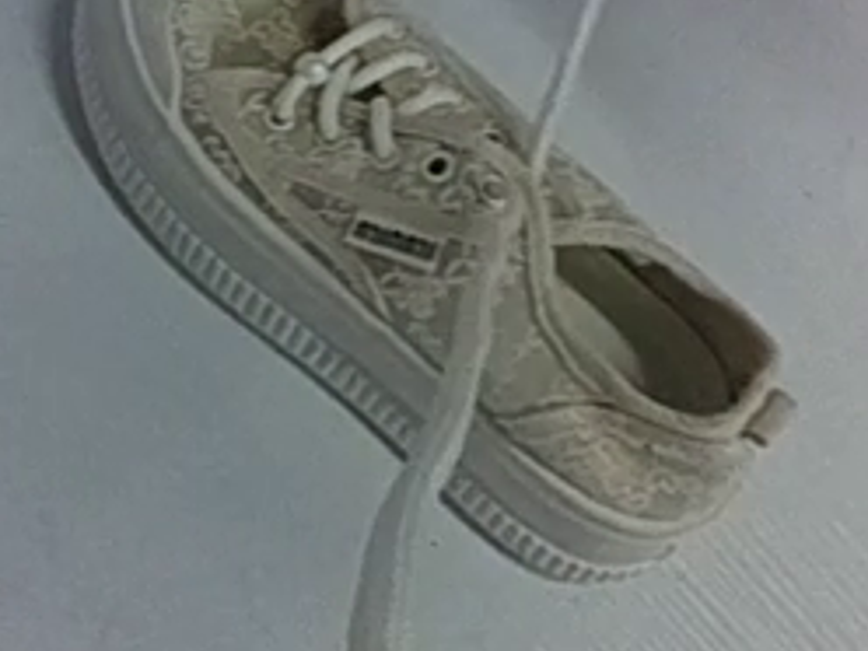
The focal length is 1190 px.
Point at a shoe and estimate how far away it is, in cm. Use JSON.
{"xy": [292, 138], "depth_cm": 31.8}
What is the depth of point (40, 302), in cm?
33.2
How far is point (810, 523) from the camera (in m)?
0.36
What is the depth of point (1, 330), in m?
0.33
